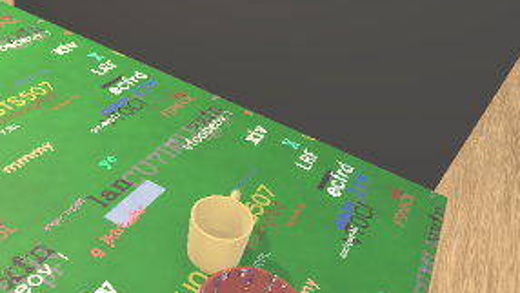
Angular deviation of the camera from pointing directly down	56 degrees
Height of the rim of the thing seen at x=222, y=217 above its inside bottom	2 inches
